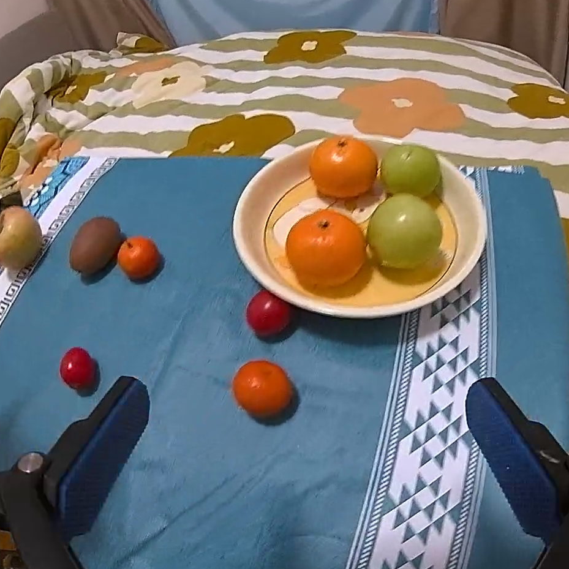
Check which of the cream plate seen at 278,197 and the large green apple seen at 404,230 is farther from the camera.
The cream plate
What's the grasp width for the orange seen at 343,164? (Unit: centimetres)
6 centimetres
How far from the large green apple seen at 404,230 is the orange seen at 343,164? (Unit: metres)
0.09 metres
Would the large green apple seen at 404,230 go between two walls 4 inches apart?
Yes
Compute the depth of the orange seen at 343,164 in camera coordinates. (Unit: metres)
0.30 metres
